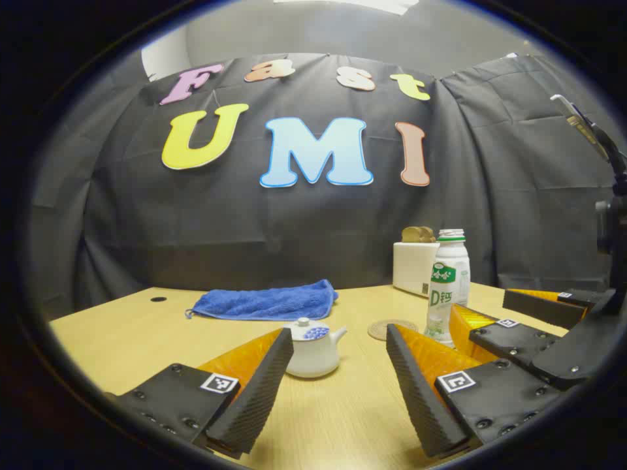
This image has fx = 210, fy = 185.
Along the viewing direction, how far away is point x=293, y=389 (millimetres)? Leave out the unit.

185

How much distance lies between point x=293, y=389 and the coaster at x=379, y=330, point to point (millimetres)? Leave out the unit.

210

Estimate the distance between the camera and point x=310, y=287. In millimetres, please. Leave out the unit.

579

What distance separates the coaster at x=379, y=330 from the camera (millimetres)? Leave out the unit.

335

Please give distance of point x=434, y=203 from point x=485, y=199. In millimetres, please. Leave out the unit.

236

How much distance separates the camera from point x=439, y=369 (millimetres)? Leave out the unit.

64

What's the depth to point x=434, y=203 (millimetres)? Leave out the unit.

737

What's the camera depth reading for point x=366, y=151 (millimetres)? Leave out the unit.

706

